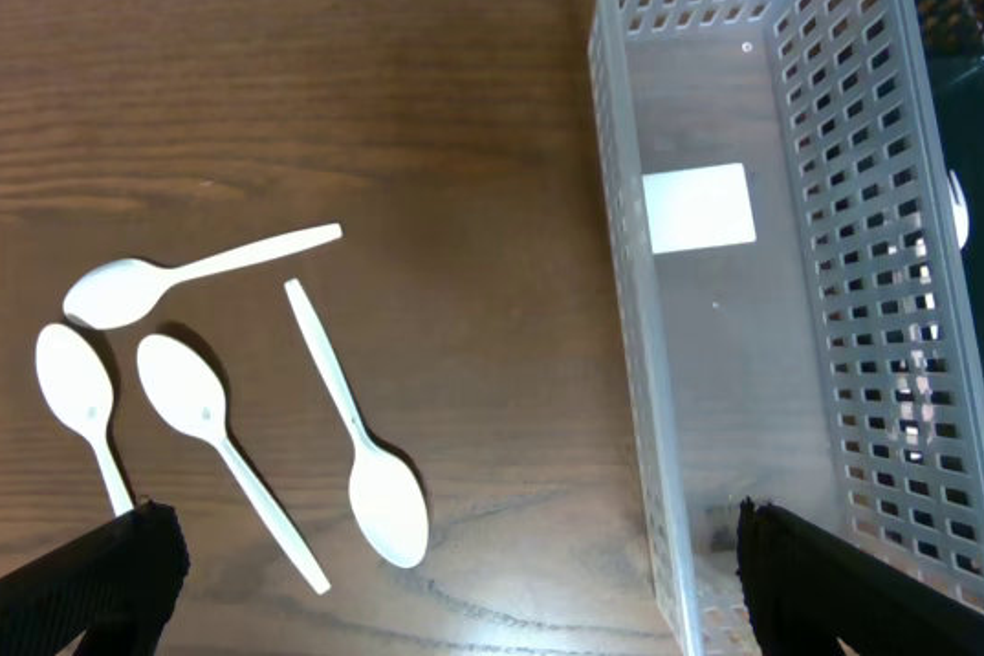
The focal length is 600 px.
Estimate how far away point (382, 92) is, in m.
0.35
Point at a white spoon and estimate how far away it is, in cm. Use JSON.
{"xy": [72, 372], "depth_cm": 33.2}
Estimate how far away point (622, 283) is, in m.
0.32
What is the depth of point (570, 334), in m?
0.33
